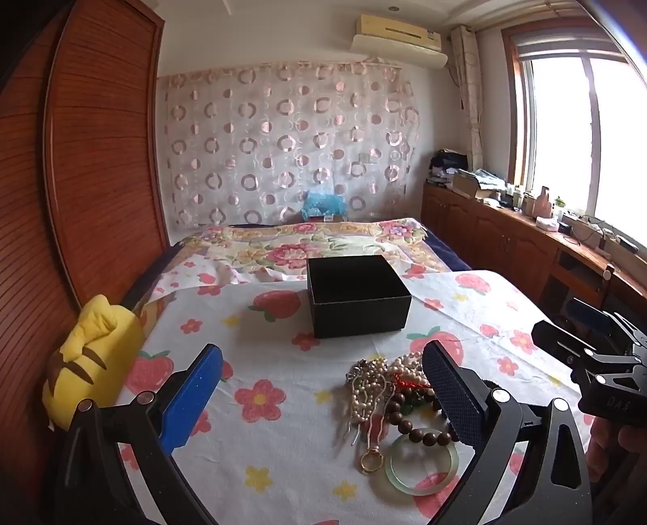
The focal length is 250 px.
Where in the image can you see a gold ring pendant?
[371, 462]

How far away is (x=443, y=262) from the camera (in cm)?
113.1

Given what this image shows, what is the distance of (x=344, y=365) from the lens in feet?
0.917

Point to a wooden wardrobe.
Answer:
[81, 162]

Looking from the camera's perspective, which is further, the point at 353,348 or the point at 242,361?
the point at 353,348

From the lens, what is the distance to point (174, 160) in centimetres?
173.4

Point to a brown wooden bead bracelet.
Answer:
[421,427]

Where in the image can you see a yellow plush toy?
[91, 363]

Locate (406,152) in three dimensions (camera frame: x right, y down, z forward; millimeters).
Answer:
(759, -1112, 1976)

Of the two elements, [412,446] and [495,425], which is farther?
[412,446]

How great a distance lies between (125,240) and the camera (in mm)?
799

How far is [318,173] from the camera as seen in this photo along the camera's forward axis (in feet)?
6.717

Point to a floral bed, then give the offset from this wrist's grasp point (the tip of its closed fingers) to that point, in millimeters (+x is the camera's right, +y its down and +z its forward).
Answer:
[307, 238], offset (-84, -236, 1242)

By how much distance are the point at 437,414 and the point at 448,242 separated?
2000 mm

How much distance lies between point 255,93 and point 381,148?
3.906 feet

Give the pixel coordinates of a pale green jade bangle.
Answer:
[423,470]

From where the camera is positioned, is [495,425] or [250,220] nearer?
[495,425]

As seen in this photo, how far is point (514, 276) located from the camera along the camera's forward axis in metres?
1.212

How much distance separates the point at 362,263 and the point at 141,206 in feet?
3.619

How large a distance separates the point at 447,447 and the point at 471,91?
8.032 feet

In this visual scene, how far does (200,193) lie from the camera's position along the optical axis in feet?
6.327

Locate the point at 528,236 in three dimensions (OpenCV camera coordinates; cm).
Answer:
(118.9, -22.2, 106.5)

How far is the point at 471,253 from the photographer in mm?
1631
